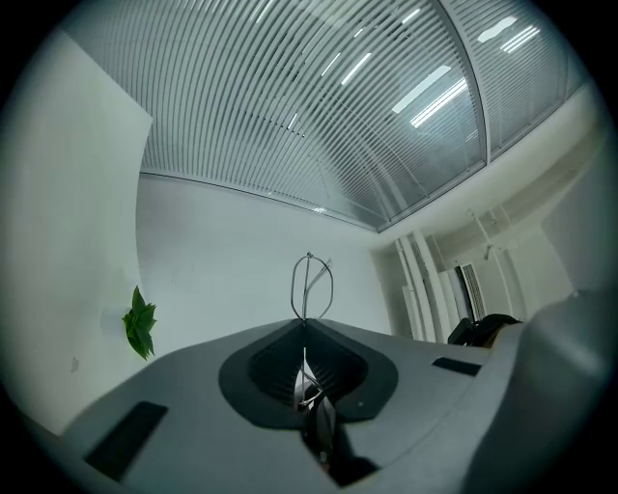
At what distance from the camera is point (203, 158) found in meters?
0.43

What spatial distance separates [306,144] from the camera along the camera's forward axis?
479mm

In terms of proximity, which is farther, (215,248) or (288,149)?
(215,248)

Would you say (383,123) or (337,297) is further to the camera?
(337,297)

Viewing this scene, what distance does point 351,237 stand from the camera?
1.15m

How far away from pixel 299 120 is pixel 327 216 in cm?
55.5

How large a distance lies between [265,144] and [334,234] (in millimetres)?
765

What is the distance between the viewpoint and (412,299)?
1114 mm

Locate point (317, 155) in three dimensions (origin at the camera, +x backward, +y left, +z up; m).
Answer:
(-0.529, -0.029, 0.365)

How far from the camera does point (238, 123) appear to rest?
0.36 meters

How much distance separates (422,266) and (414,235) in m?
0.29

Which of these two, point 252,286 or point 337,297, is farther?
point 337,297

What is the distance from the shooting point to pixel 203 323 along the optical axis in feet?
1.70

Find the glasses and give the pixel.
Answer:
(312, 279)

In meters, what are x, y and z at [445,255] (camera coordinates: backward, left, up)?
(-1.288, -1.525, -0.098)

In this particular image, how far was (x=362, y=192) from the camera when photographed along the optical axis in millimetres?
758

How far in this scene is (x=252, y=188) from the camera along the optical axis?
0.62 m

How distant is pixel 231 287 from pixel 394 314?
59.93 inches
